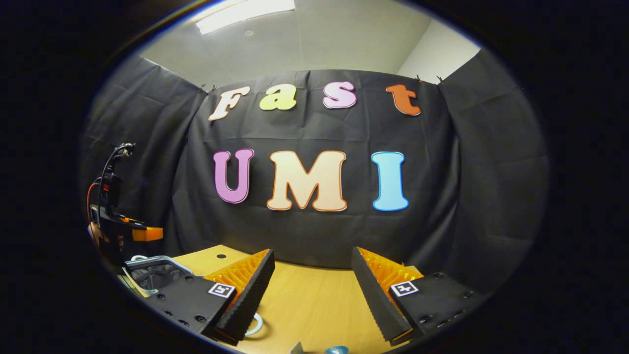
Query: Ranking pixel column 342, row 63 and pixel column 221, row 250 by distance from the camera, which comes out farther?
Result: pixel column 342, row 63
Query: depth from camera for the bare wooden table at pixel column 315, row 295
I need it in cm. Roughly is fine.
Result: 44 cm
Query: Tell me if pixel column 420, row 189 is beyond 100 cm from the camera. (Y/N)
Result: N
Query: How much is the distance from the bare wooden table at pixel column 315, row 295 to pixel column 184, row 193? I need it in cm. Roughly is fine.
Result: 107 cm
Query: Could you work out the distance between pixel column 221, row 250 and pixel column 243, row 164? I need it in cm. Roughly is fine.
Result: 57 cm
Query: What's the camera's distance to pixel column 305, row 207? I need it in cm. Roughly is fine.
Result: 73 cm
